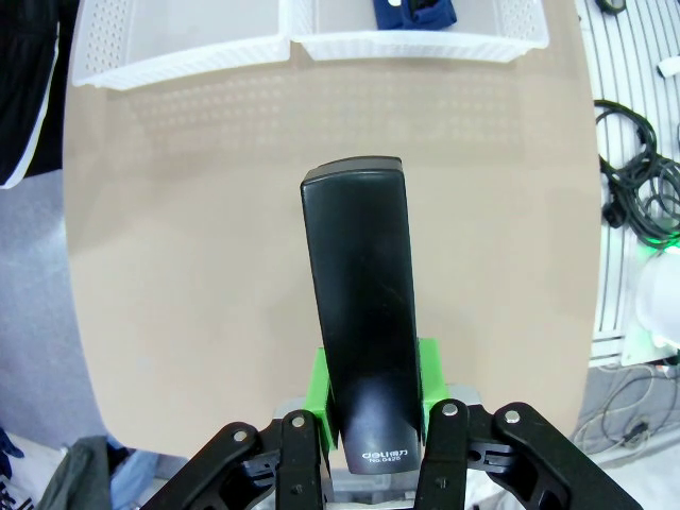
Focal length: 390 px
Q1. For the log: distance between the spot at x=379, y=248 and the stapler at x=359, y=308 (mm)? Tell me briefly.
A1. The distance of the spot at x=379, y=248 from the stapler at x=359, y=308 is about 18 millimeters.

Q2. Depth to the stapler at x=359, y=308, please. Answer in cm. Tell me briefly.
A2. The stapler at x=359, y=308 is at a depth of 10.7 centimeters.

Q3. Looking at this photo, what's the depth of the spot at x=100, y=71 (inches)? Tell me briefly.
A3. The estimated depth of the spot at x=100, y=71 from the camera is 12.0 inches.

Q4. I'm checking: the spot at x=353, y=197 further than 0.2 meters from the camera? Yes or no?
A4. no

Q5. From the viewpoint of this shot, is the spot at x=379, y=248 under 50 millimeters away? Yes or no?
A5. no

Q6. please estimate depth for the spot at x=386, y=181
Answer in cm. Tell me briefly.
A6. Looking through the camera, the spot at x=386, y=181 is about 9.5 centimeters away.

